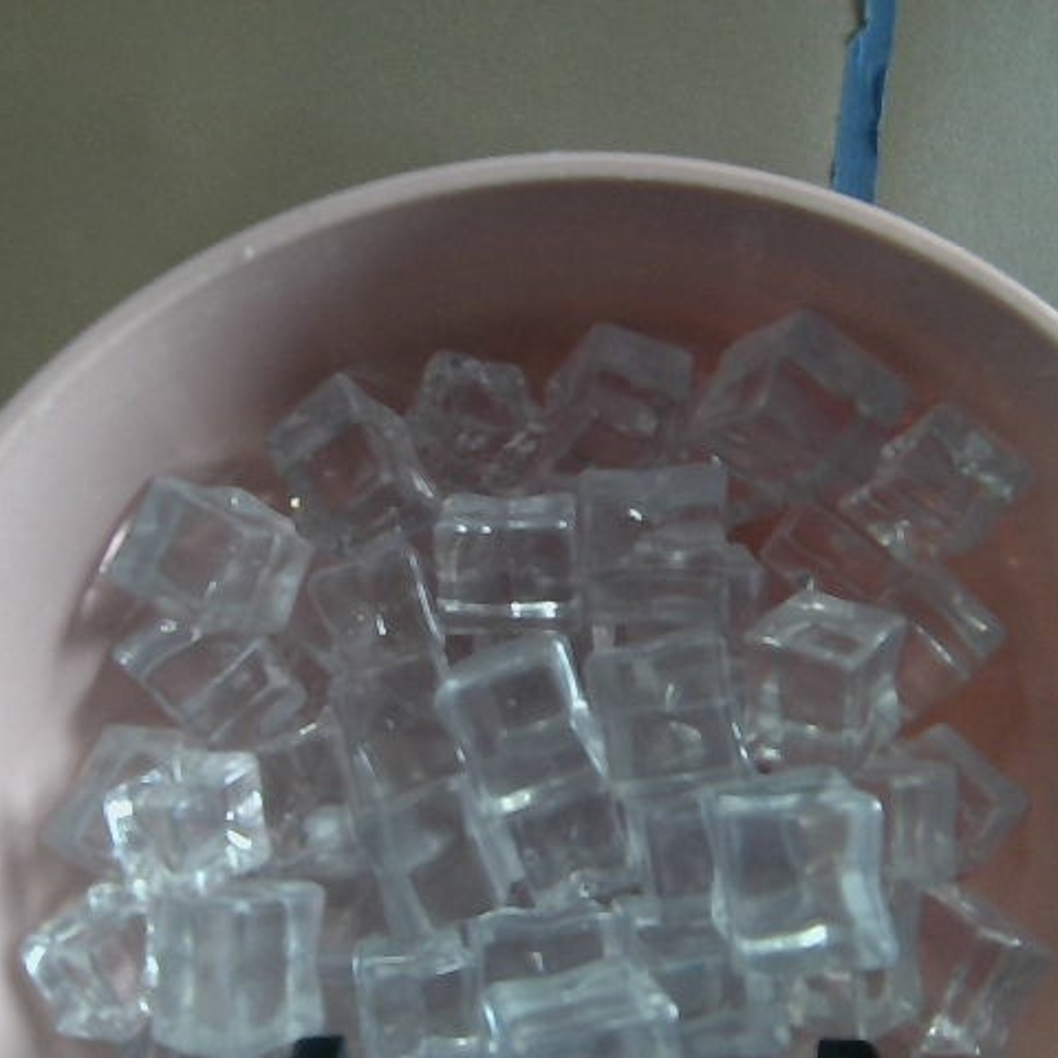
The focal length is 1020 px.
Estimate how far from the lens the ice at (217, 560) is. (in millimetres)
Around 168 millimetres.

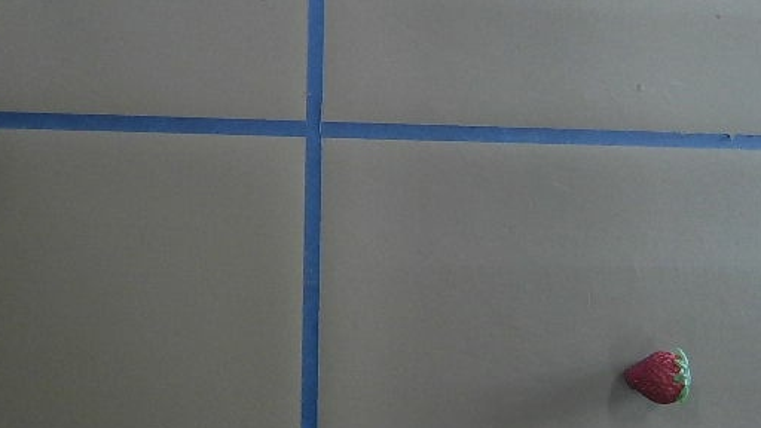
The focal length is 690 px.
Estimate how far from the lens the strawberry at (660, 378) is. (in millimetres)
Around 406 millimetres.

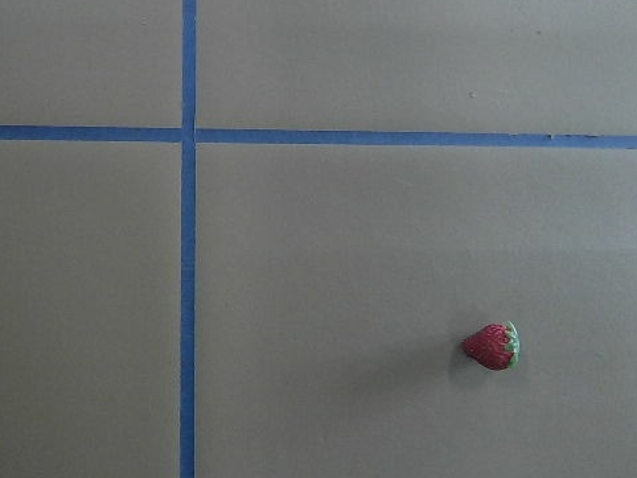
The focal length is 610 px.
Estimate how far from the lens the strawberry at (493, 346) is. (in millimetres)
Around 414 millimetres.

